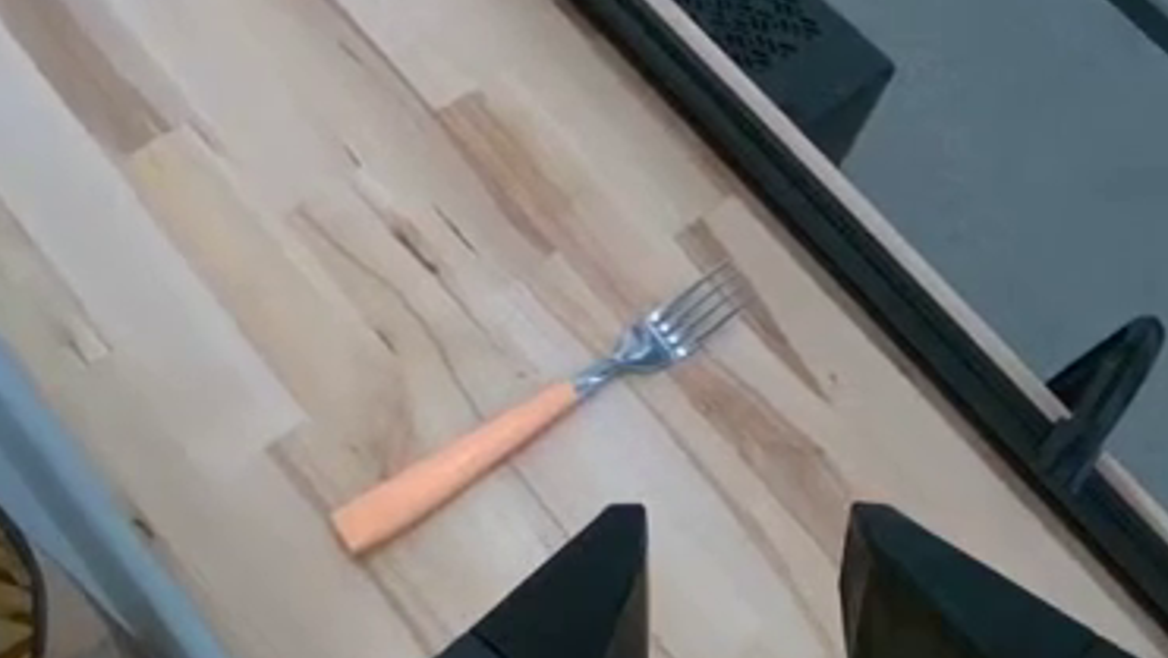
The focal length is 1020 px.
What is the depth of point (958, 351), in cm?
46.8
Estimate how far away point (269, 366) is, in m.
0.422
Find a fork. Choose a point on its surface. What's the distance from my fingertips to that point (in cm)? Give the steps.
Where the fingertips would meet: pixel (748, 551), depth ~ 10.9 cm
Fork: pixel (662, 338), depth ~ 45.7 cm
Forward = object depth - fingertip depth = 45.7 - 10.9 = 34.8 cm
Right of the fingertips ~ -0.4 cm
Down from the fingertips ~ -3.6 cm
Total distance = sqrt(forward**2 + right**2 + down**2) = sqrt(34.8**2 + (-0.4)**2 + (-3.6)**2) = 35.0 cm
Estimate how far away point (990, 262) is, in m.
1.546
